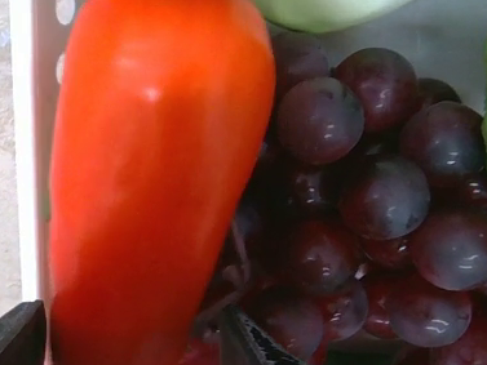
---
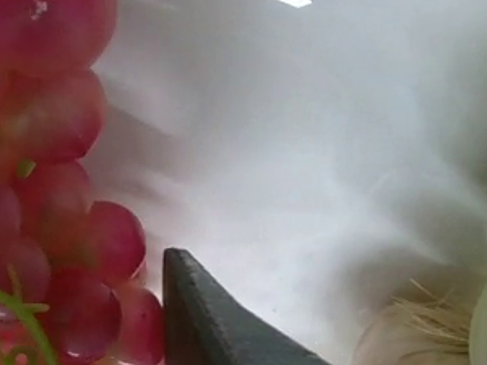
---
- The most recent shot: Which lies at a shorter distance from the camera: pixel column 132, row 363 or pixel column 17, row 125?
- pixel column 17, row 125
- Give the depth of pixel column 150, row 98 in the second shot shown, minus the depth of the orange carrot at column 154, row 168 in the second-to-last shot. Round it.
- 4 centimeters
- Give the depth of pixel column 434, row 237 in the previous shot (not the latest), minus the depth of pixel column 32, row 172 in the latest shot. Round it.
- 2 centimeters
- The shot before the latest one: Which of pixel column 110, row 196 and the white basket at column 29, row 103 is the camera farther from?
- the white basket at column 29, row 103
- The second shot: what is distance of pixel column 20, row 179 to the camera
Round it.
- 11 centimeters
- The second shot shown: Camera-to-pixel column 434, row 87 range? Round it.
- 14 centimeters
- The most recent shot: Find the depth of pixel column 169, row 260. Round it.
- 13 centimeters
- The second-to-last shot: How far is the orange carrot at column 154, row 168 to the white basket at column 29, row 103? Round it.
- 5 centimeters
